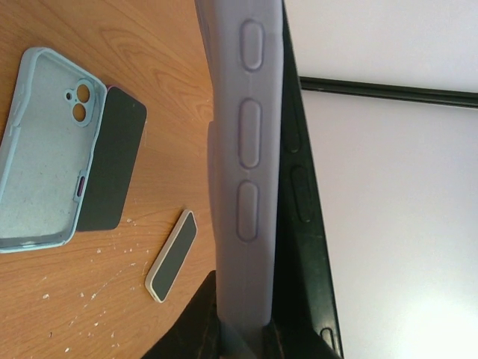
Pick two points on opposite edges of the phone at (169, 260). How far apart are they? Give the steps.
Physical span ~ 15.2 cm
Edges: (152, 295), (193, 213)
Span in pixels = sqrt((193 - 152)**2 + (295 - 213)**2) = 92 px
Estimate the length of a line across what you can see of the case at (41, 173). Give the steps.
Physical span ~ 15.2 cm
Edges: (23, 250), (68, 60)
Span in pixels = sqrt((68 - 23)**2 + (250 - 60)**2) = 195 px
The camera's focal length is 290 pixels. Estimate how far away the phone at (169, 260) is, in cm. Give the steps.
Distance = focal length * physical span / span in pixels = 290 * 15.2 / 92 = 47.9 cm
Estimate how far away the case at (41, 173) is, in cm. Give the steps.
Distance = focal length * physical span / span in pixels = 290 * 15.2 / 195 = 22.6 cm
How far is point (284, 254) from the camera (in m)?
0.061
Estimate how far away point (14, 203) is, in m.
0.214
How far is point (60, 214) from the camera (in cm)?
25.4
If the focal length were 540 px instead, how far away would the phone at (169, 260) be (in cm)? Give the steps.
Distance = focal length * physical span / span in pixels = 540 * 15.2 / 92 = 89.2 cm
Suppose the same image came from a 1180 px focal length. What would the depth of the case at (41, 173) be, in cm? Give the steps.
Distance = focal length * physical span / span in pixels = 1180 * 15.2 / 195 = 92.0 cm
